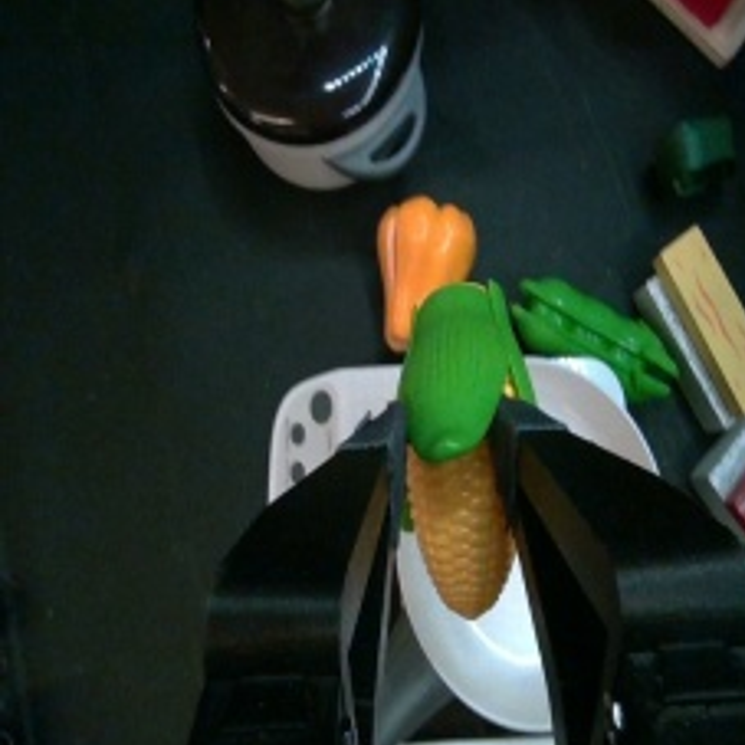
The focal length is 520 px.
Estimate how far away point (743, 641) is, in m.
0.071
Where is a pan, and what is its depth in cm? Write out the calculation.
Pixel: (313, 67)
Endpoints: (211, 65), (418, 65)
Size in the image = 418 - 211 = 207 px
Physical size ≈ 10.2 cm
Distance = focal length × physical size / size in the image = 520 × 10.2 / 207 = 25.6 cm
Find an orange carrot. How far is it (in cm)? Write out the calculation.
Pixel: (418, 257)
Endpoints: (382, 274), (467, 274)
Size in the image = 467 - 382 = 85 px
Physical size ≈ 4.6 cm
Distance = focal length × physical size / size in the image = 520 × 4.6 / 85 = 28.1 cm
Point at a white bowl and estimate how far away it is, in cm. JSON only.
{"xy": [493, 648], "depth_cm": 25.6}
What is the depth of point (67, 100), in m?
0.338
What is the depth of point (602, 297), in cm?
30.5
